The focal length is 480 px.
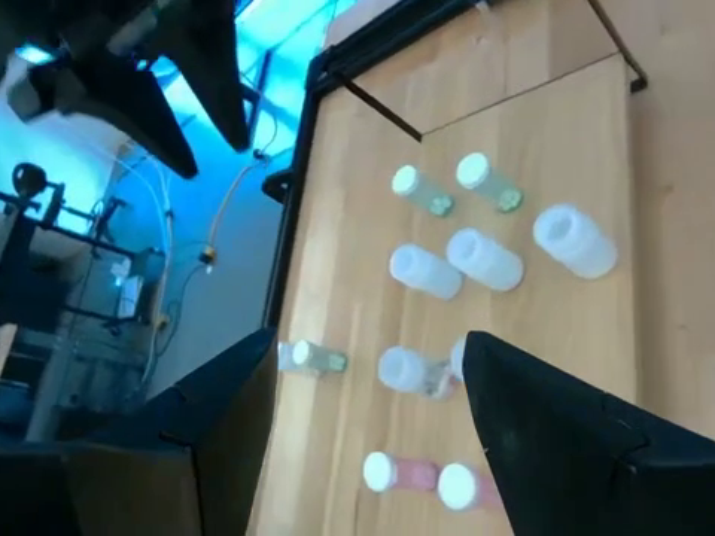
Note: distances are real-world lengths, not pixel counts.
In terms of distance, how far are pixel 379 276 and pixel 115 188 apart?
14.101 feet

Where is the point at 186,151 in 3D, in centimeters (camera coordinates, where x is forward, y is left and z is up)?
(29.7, 10.8, 7.4)

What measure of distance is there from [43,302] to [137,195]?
3.925 feet

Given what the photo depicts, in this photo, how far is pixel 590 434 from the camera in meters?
0.064

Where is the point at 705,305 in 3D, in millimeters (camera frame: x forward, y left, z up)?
(334, -232, -25)

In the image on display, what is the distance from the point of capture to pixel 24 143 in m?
3.831

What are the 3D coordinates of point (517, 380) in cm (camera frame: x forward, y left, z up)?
(8.2, -2.7, -1.9)

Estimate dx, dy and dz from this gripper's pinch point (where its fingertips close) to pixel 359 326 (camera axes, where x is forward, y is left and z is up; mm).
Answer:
(452, 2, -48)

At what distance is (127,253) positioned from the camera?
362.2 cm

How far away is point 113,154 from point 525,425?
4953 millimetres

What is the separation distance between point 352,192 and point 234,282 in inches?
81.16

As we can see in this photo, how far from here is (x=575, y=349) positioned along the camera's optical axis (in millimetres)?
340

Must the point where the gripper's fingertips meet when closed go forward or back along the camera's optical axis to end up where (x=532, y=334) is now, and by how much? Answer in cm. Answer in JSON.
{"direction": "forward", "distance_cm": 25.6}

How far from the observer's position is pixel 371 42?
2.359 feet

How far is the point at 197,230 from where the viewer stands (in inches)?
125.95

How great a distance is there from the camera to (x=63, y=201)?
3.762 metres

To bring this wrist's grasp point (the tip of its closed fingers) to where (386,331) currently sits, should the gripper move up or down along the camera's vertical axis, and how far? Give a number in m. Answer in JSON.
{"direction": "down", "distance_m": 0.049}

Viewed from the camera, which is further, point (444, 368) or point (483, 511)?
point (444, 368)

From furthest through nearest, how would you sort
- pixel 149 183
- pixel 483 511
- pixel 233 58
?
1. pixel 149 183
2. pixel 483 511
3. pixel 233 58

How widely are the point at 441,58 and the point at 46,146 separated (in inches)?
173.19

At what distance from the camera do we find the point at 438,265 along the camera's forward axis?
1.330 feet

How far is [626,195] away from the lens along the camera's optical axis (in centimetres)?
35.0

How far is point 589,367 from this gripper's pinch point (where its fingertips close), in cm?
27.1

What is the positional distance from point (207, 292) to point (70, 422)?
1075 mm

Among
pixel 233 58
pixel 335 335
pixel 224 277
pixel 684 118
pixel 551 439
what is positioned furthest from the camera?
pixel 224 277

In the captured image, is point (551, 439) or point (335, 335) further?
point (335, 335)

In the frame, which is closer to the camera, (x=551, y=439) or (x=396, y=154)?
(x=551, y=439)
